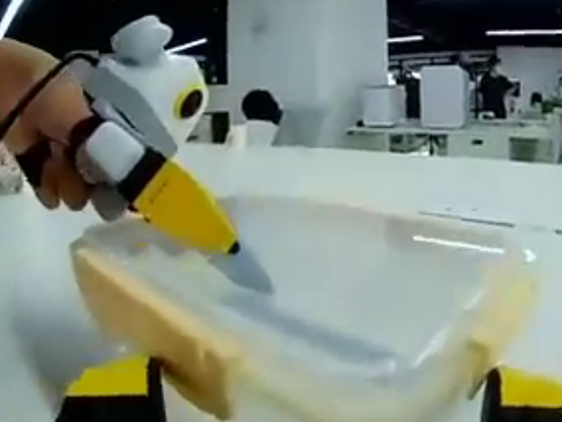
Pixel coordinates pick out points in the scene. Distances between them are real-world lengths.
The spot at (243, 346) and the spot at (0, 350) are 22.6 cm apart.
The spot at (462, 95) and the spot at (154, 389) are 260.4 cm apart.
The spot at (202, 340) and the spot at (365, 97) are 286.9 cm apart.
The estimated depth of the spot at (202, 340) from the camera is 10.5 cm.
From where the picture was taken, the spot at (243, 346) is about 10.2 cm away.
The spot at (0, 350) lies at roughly 22.3 cm from the camera.
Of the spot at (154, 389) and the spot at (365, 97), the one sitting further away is the spot at (365, 97).
